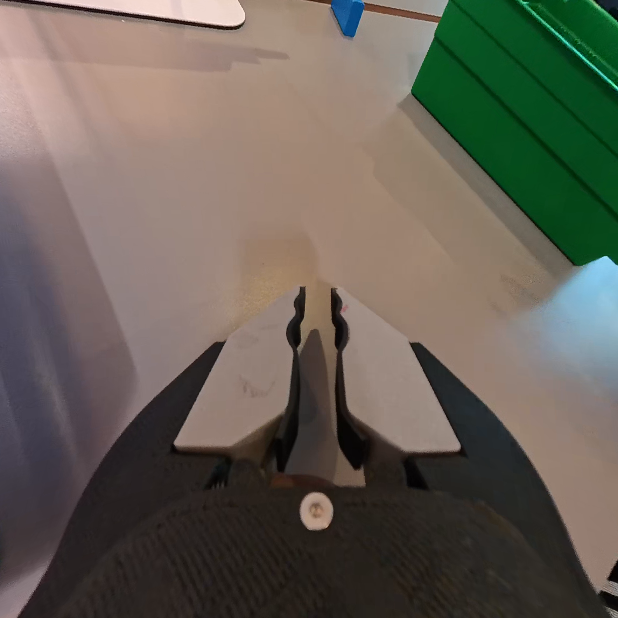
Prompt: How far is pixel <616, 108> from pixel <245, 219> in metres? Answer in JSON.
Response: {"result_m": 0.288}

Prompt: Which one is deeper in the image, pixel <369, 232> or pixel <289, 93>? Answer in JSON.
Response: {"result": "pixel <289, 93>"}

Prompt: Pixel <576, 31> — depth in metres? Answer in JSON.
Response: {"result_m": 0.328}

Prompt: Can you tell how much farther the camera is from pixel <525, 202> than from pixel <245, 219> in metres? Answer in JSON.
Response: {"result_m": 0.090}

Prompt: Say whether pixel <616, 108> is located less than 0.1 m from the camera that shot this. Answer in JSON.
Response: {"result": false}

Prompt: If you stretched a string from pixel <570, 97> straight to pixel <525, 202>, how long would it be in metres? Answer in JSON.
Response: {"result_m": 0.087}

